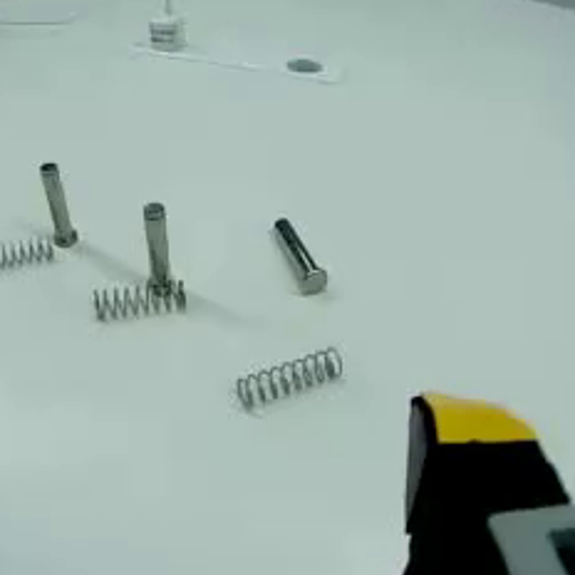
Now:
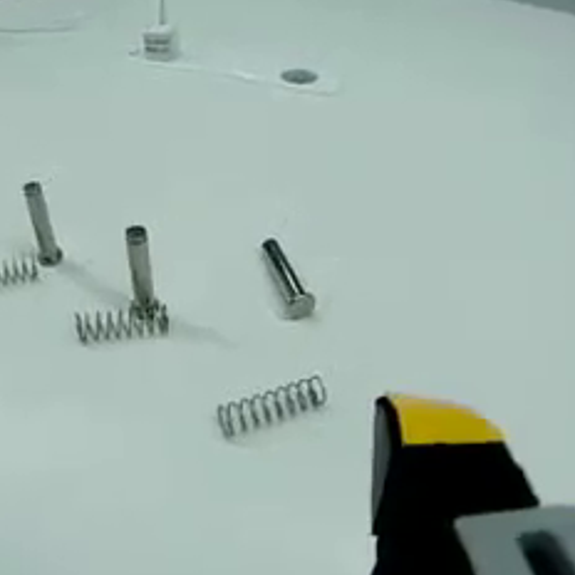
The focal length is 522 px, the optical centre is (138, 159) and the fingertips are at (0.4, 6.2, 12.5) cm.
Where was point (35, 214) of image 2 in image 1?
[51, 194]
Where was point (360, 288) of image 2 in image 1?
[370, 270]
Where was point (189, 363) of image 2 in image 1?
[203, 339]
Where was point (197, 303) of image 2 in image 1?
[211, 280]
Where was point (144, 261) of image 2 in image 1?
[162, 238]
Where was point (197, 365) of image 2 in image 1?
[211, 342]
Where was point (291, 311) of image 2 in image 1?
[304, 286]
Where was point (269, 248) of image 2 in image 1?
[281, 226]
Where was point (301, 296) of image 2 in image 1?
[314, 271]
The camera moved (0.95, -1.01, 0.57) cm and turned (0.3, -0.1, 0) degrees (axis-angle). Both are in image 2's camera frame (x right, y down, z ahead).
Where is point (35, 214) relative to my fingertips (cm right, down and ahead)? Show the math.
Same point in image 1: (51, 194)
Lens distortion: small
Without the rotation = (51, 194) rotated by (-0.3, 0.1, 0) degrees = (52, 197)
Parallax in x = 52 - 35 = 17 px
Pixels from centre = 52 - 138 = -86 px
Depth = (focal length * move right - pixels from centre * move ahead) / parallax = (522 * 0.95 - (-86) * 0.57) / 17 = (495.9 - (-49.02)) / 17 = 544.92 / 17 = 32.1 cm
Right of the camera = (x - centre x) * depth / focal length = (35 - 138) * 32.1 / 522 = -6.3 cm
Down from the camera = (y - centre y) * depth / focal length = (214 - 159) * 32.1 / 522 = 3.4 cm
Offset = (right, down, depth) - fingertips = (-6.3, 3.4, 32.1) - (0.4, 6.2, 12.5) = (-6.7, -2.8, 19.6) cm
Between the fingers? no
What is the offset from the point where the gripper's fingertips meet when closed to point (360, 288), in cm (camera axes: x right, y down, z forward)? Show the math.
Same point in image 1: (370, 270)
Lens distortion: too large to triangulate
Estimated depth ≈ 28.5 cm
Right of the camera ≈ 13.3 cm
Down from the camera ≈ 7.7 cm
Offset = (right, down, depth) - fingertips = (13.3, 7.7, 28.5) - (0.4, 6.2, 12.5) = (12.9, 1.5, 16.0) cm
Between the fingers? no
